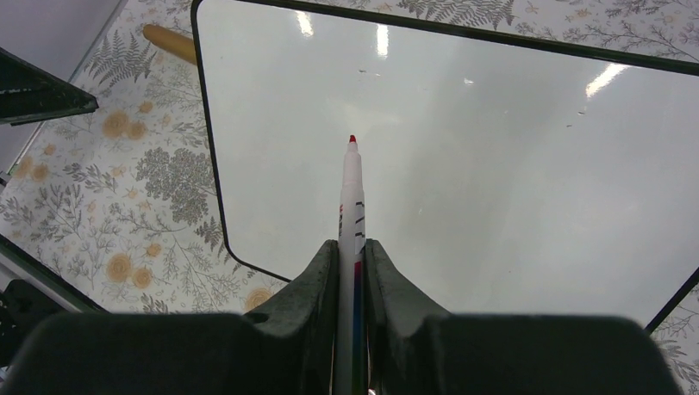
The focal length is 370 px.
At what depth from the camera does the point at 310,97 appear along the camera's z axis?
30.2 centimetres

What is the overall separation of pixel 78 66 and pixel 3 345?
44.8cm

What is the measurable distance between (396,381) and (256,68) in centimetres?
29.8

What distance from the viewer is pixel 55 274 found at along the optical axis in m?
0.528

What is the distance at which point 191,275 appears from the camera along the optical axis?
0.487 metres

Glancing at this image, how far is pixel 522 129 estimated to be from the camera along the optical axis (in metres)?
0.250

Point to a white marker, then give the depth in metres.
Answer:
(352, 188), 0.151 metres

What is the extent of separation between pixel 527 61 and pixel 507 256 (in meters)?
0.155

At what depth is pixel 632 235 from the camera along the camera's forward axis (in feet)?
0.845

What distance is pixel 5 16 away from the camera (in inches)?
22.50

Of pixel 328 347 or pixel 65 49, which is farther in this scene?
pixel 65 49

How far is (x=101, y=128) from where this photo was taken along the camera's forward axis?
57.2 cm

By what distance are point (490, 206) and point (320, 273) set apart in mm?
219

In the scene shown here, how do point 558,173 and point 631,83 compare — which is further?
point 558,173

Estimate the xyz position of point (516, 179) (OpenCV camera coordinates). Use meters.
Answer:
(0.122, -0.013, 0.269)

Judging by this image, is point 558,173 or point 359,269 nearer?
point 359,269

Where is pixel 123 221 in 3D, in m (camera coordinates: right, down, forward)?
(-0.319, 0.034, 0.526)

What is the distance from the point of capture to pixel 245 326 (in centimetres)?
3.7
